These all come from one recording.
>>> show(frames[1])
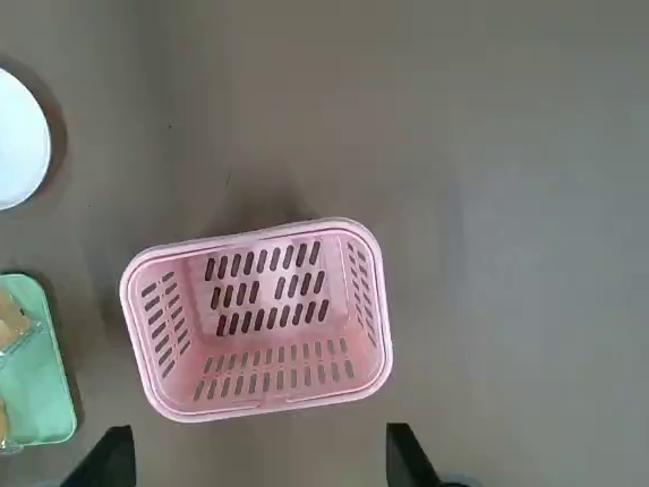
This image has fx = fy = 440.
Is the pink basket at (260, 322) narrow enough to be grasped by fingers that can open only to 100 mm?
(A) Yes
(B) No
(B) No
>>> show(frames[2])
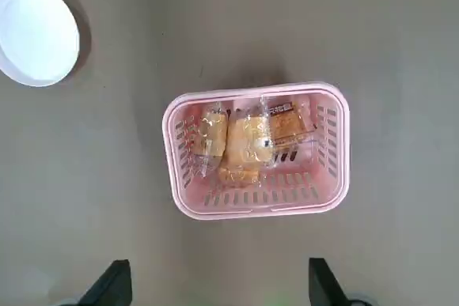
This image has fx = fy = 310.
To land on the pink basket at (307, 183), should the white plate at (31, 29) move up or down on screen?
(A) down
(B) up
(A) down
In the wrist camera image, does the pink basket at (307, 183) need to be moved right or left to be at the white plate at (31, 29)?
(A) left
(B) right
(A) left
